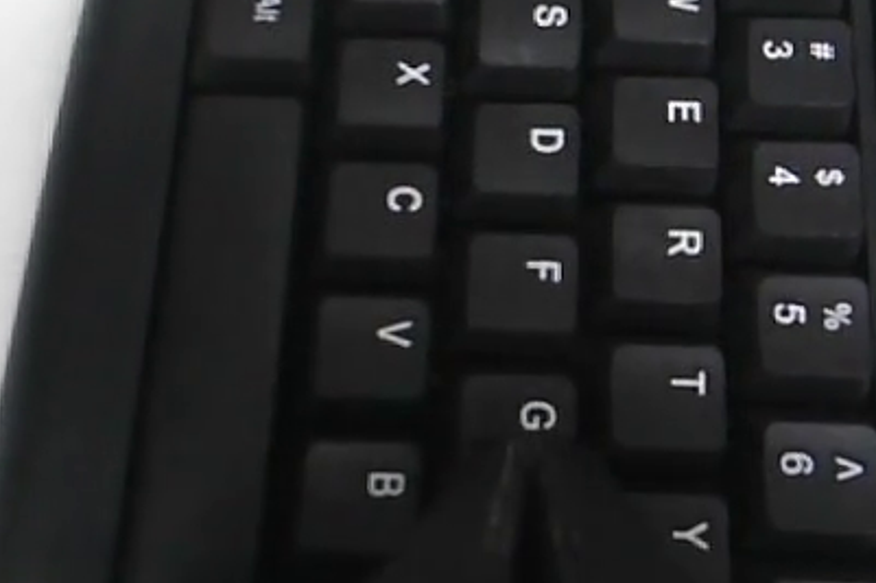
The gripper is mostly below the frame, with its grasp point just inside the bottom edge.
Only counting the approach direction, the keyboard at (625, 123) is forward of the fingertip plane by 2 in.
Relative to my fingers, the keyboard at (625, 123) is on my right.
